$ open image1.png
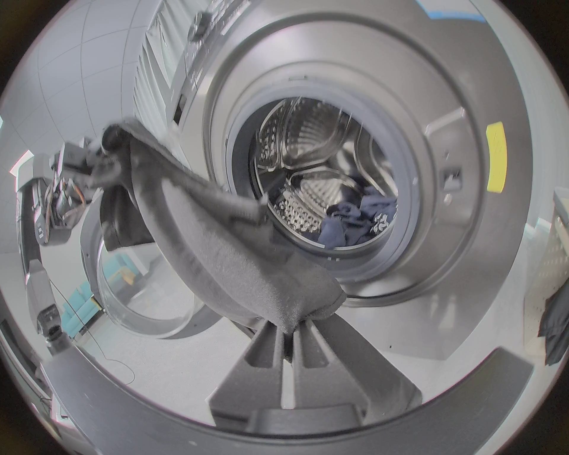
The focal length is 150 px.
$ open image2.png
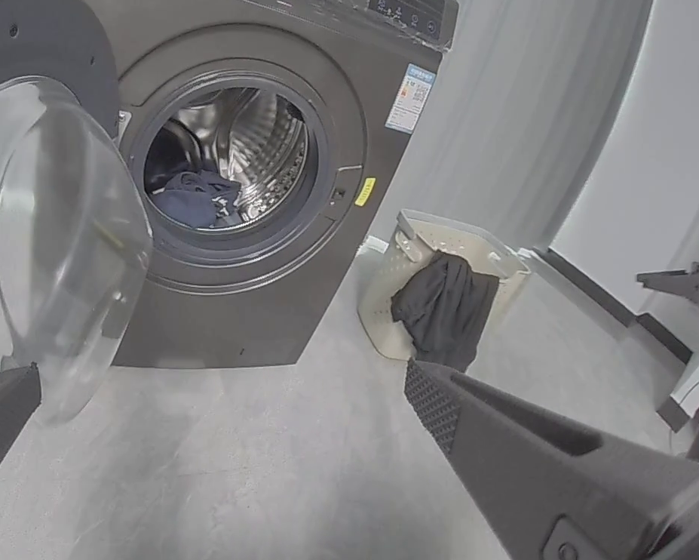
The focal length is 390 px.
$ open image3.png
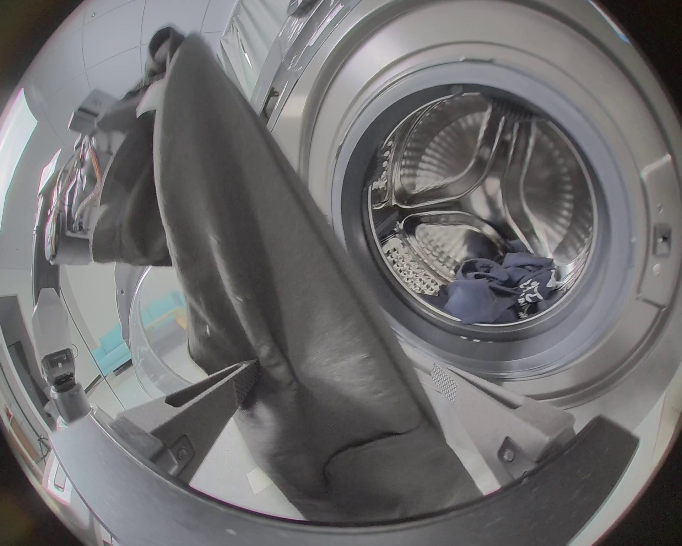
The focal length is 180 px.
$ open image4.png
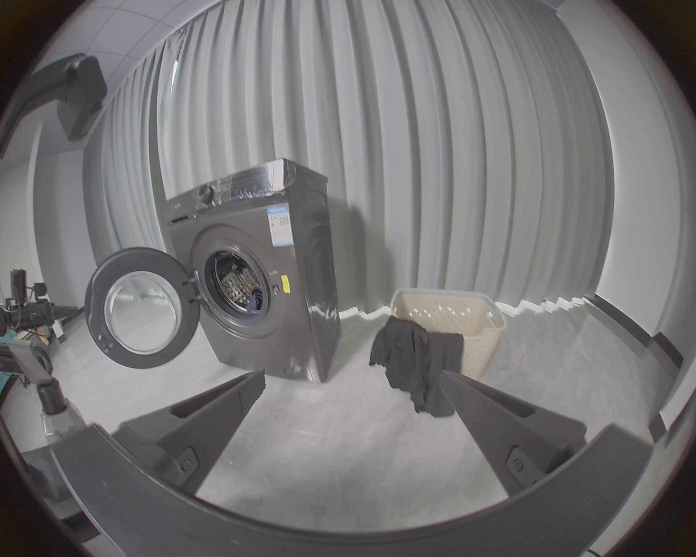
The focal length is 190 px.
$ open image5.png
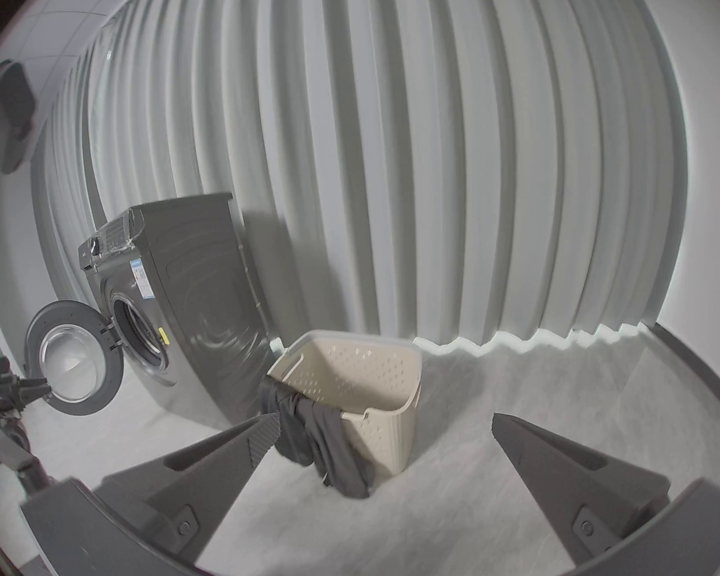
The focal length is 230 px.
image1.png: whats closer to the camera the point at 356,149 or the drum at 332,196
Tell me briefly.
Looks like the point at 356,149.
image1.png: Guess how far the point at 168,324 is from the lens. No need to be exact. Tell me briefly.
Depth: 12 inches.
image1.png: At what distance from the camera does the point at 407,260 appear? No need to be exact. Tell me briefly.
I'd say 6 inches.
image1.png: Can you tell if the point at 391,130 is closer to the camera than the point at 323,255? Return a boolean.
true
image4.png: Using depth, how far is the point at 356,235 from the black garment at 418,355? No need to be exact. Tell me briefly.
Roughly 29 inches in a straight line.
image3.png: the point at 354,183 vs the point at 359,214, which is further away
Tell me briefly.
That's the point at 359,214.
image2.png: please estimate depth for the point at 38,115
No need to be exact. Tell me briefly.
About 8 inches from the camera.
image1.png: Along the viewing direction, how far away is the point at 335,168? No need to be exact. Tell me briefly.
I'd say 18 inches.
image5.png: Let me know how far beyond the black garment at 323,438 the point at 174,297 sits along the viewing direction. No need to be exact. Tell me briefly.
Estimated 3 inches.
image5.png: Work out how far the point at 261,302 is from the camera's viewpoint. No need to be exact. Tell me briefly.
Maybe 42 inches.
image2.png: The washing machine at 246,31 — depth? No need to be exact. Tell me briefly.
Around 17 inches.
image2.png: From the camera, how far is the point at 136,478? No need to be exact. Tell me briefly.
About 23 inches.
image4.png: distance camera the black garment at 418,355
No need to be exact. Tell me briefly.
Around 20 inches.
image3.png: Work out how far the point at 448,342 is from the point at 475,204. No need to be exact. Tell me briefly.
Roughly 12 inches.
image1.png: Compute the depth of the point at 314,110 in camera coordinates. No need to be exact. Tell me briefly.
I'd estimate 15 inches.
